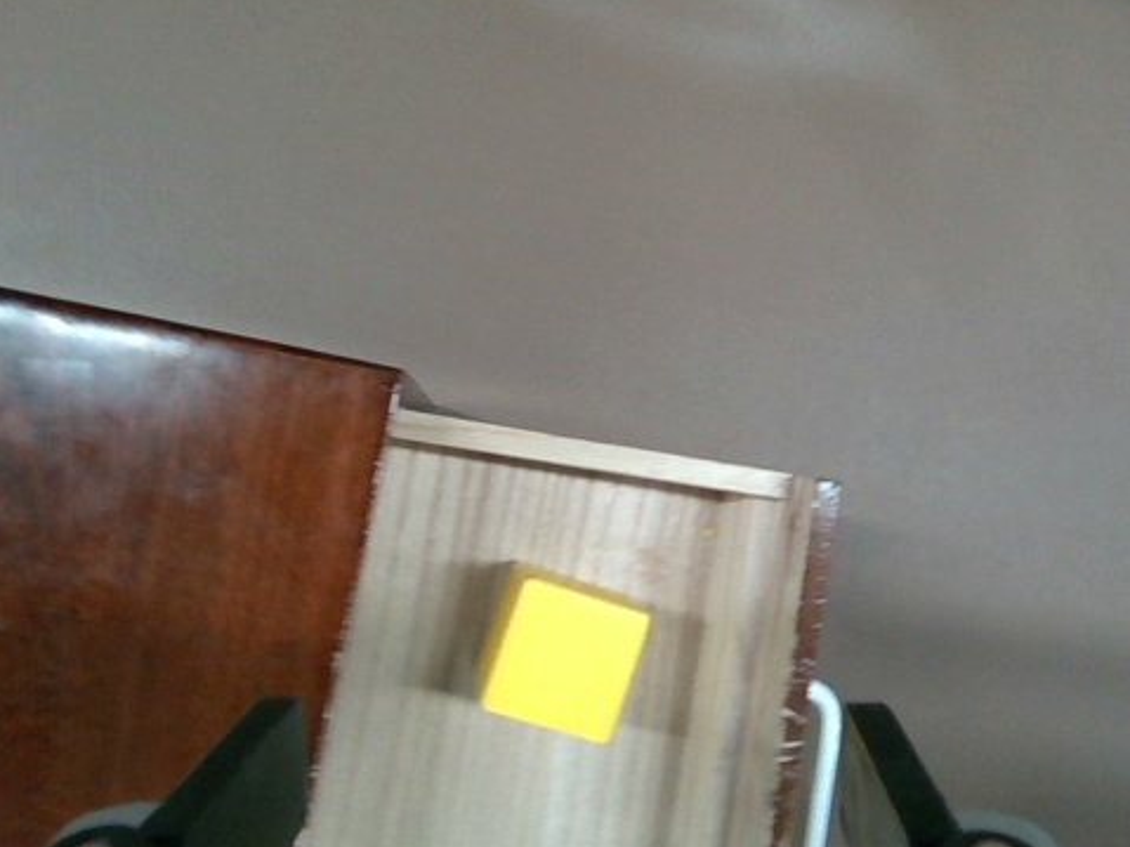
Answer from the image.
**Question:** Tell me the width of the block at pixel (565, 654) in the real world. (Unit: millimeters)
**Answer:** roughly 53 mm

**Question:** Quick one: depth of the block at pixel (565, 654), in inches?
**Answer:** Roughly 12.9 in.

